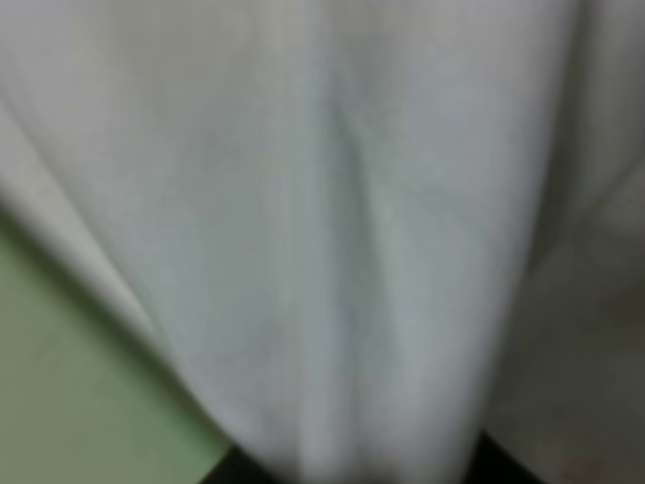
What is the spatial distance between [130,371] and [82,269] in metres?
0.036

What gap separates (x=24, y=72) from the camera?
0.642ft

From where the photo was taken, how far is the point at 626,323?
7.29 inches

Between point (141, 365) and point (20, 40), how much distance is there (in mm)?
109

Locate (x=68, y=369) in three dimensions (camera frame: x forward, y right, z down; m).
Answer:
(0.201, -0.082, 0.041)

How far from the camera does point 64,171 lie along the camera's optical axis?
0.197 metres

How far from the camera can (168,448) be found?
7.91 inches

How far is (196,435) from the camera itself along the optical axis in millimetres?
200

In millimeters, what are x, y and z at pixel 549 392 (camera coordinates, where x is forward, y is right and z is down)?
(189, 69, 46)

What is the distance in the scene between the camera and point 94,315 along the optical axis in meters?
0.199

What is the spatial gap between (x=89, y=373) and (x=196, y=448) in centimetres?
4.2

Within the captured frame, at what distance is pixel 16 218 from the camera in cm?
19.8

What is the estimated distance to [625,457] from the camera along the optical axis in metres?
0.188

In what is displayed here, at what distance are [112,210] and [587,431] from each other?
6.33 inches
